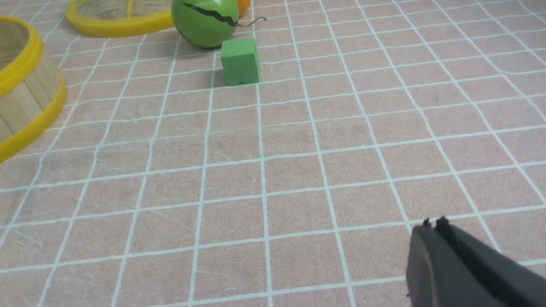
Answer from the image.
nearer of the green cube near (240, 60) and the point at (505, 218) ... the point at (505, 218)
